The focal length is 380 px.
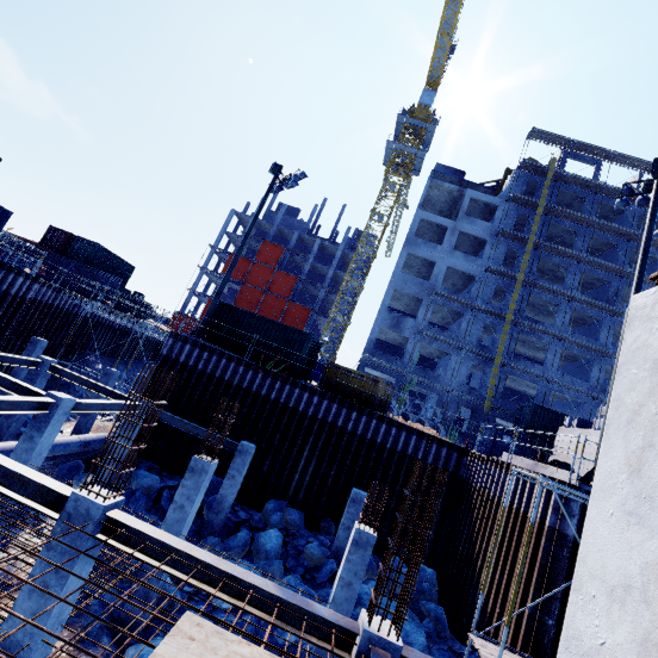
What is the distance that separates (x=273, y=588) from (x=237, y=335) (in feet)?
52.6

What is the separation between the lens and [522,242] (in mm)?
36001

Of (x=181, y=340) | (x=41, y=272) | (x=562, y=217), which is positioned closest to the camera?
(x=181, y=340)

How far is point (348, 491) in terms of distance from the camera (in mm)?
17877

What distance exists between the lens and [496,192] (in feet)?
128

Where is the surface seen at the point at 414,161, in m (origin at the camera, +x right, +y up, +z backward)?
(12.09, 23.74, -52.30)

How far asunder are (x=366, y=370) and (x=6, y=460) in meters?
35.6

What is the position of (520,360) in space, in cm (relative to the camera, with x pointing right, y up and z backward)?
(1731, -276, -3422)

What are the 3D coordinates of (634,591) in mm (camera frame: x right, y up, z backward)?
(1231, -1051, -1565)

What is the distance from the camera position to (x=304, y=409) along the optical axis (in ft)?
61.8

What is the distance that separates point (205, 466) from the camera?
11210mm

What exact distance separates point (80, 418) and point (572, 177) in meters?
45.1

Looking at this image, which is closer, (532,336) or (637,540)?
(637,540)

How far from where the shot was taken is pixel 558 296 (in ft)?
116

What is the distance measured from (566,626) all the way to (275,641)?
12451 mm

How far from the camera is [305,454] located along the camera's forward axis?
60.0ft

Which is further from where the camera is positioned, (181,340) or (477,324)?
(477,324)

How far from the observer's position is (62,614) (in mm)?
6392

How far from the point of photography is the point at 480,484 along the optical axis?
1560 centimetres

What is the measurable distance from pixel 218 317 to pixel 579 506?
18116 millimetres

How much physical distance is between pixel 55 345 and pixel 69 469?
15354 millimetres

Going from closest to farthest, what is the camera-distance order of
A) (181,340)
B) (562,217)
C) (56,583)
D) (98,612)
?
(56,583) < (98,612) < (181,340) < (562,217)

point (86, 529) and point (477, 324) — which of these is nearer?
point (86, 529)
